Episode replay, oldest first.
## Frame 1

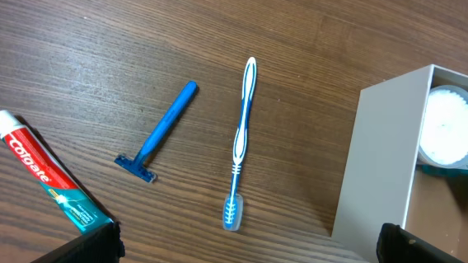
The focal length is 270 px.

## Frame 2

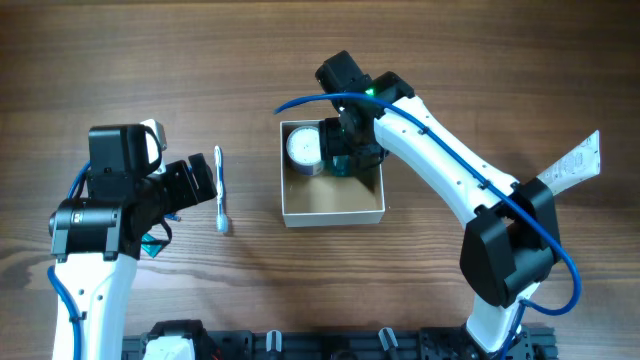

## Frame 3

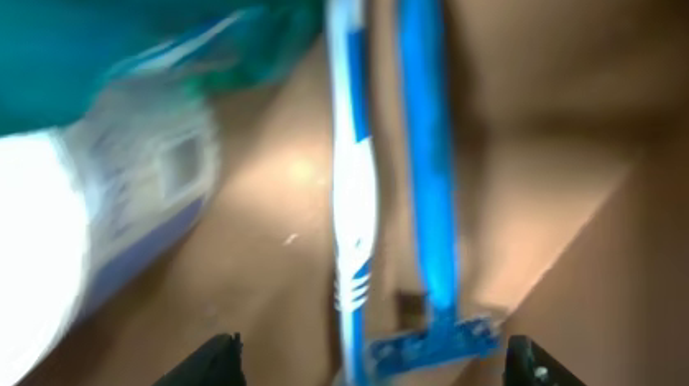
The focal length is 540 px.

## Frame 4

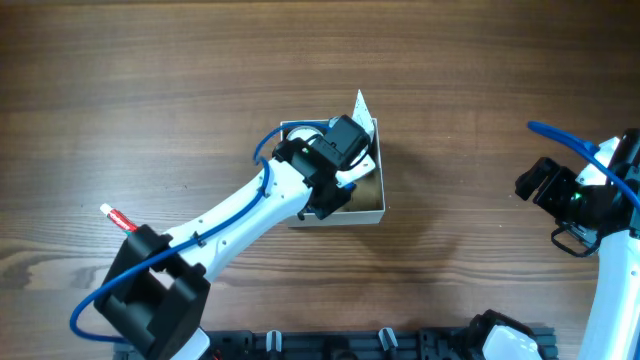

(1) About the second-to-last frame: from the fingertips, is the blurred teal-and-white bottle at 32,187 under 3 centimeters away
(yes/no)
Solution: no
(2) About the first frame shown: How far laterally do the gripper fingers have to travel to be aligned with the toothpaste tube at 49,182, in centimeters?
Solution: 18.5 centimeters to the left
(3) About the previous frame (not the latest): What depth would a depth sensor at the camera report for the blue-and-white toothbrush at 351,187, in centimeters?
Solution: roughly 16.5 centimeters
